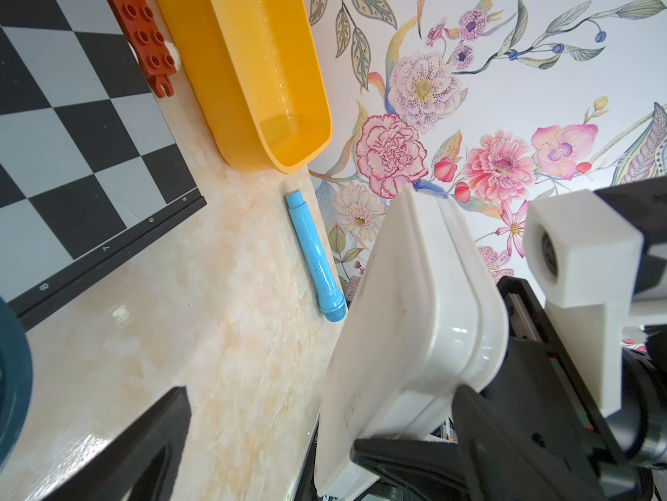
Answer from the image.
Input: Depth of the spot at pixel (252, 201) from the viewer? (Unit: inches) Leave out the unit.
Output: 14
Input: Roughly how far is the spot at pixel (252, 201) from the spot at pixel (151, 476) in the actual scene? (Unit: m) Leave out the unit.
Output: 0.32
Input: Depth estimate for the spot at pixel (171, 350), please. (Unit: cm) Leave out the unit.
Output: 24
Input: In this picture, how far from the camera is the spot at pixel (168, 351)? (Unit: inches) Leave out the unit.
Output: 9
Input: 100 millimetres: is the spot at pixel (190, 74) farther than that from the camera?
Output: yes
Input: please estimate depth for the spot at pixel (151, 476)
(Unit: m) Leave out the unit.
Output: 0.08
